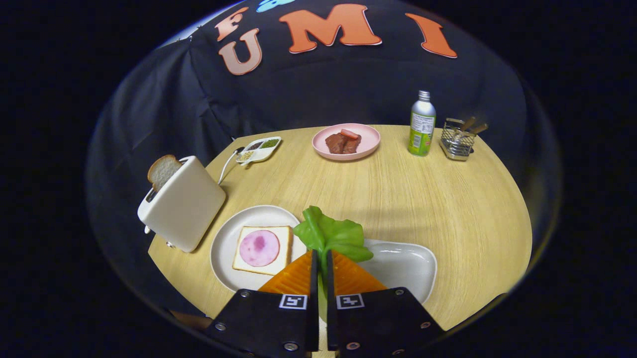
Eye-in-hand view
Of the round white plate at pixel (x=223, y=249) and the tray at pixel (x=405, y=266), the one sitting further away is the round white plate.
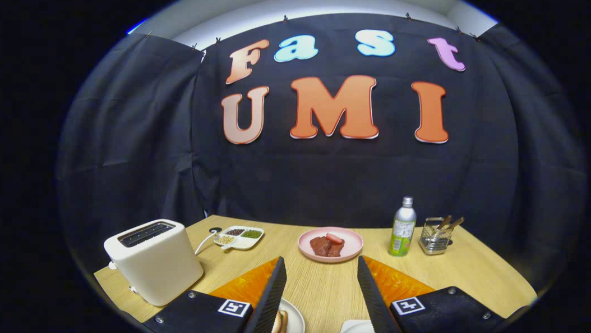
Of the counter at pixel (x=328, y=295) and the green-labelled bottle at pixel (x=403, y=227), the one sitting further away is the green-labelled bottle.
